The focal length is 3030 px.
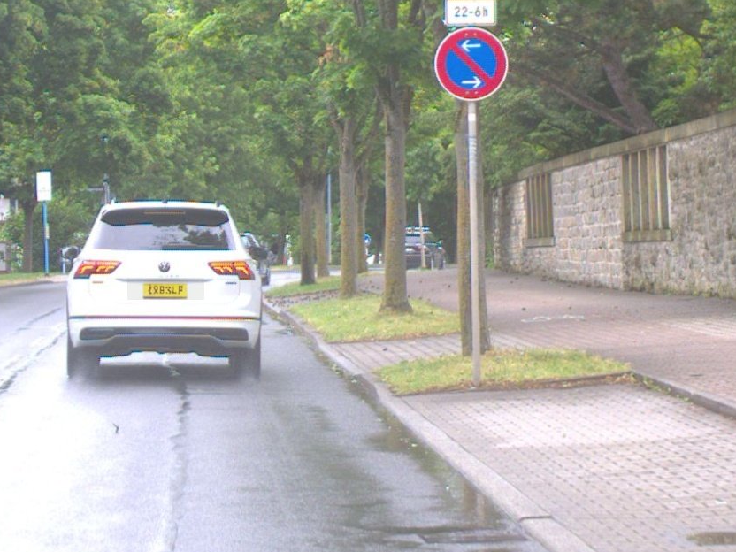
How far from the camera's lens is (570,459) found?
59.4 feet

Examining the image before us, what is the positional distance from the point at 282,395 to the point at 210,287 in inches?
106

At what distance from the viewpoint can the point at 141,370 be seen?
28.0 metres

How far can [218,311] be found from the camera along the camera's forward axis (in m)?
27.1

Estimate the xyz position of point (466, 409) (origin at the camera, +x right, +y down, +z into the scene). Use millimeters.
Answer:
(730, 980, 22566)

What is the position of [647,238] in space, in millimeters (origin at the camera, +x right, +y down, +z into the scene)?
(4502, -608, 49347)

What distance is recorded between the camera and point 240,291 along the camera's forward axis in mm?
27124

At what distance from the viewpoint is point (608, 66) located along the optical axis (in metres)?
64.9

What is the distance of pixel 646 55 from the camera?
5804cm

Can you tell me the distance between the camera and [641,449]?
1835cm

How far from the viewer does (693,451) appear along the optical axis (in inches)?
710

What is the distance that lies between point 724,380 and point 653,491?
6.42 m

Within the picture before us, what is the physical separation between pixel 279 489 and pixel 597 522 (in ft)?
7.97

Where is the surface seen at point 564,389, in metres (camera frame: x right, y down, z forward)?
(1.54, 0.89, 24.01)

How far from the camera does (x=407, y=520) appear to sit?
15032 millimetres
